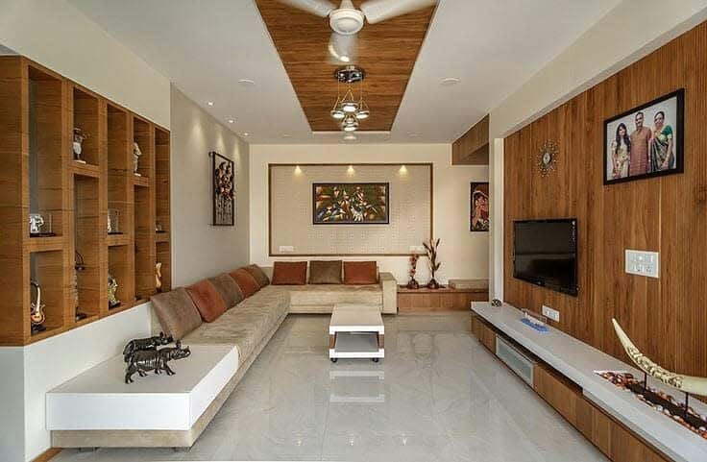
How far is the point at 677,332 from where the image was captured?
8.21 feet

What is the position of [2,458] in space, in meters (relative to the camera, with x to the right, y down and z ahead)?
(-2.05, 1.33, 2.44)

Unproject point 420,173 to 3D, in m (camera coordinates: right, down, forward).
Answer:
(1.24, -1.07, 7.78)

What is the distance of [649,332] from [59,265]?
12.9 ft

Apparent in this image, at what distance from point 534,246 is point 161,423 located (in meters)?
3.62

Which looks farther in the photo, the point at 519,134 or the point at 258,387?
the point at 519,134

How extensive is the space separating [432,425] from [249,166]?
596 cm

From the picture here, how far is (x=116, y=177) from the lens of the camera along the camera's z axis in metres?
3.58

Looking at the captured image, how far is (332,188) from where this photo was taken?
25.5ft

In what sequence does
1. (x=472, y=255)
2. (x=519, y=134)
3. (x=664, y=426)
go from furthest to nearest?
(x=472, y=255)
(x=519, y=134)
(x=664, y=426)

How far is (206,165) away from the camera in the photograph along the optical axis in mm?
5492

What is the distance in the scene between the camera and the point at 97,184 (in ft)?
10.5

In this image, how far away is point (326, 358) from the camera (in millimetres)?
4637

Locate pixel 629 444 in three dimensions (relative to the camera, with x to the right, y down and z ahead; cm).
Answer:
(155, 119, 234)

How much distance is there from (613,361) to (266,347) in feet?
11.9

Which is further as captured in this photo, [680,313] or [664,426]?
[680,313]

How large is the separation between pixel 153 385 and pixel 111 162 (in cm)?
198

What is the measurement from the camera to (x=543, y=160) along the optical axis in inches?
166

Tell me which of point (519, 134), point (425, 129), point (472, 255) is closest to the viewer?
point (519, 134)

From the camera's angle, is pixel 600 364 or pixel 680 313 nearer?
pixel 680 313

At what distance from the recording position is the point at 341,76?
4.07 meters

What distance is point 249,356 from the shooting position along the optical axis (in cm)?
409

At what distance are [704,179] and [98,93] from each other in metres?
4.06
